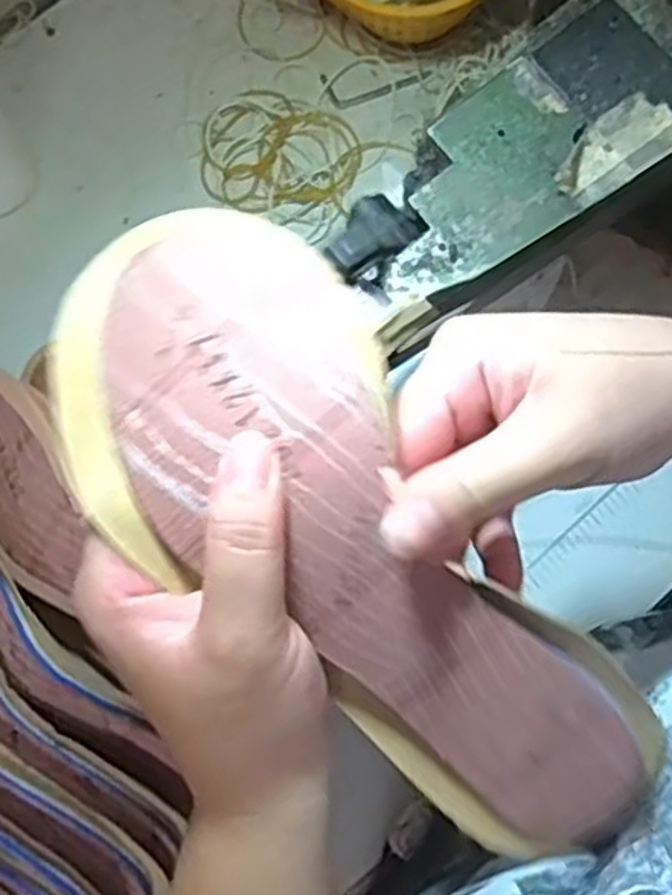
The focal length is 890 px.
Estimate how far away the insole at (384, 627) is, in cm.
28.3
